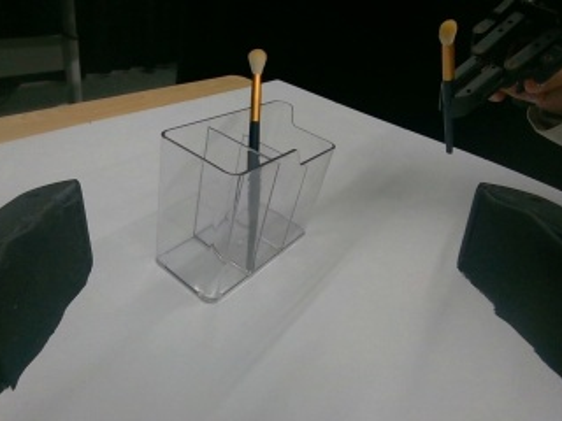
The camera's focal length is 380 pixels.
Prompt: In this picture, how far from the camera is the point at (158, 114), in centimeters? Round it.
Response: Maybe 49 centimeters.

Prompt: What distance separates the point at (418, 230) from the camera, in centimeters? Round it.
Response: Looks like 40 centimeters.

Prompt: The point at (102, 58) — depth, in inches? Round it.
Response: I'd estimate 94 inches.

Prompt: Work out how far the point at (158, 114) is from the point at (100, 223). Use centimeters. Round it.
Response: It's about 24 centimeters.

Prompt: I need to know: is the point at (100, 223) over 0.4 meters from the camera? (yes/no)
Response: no

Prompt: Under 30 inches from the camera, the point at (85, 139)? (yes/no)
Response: yes

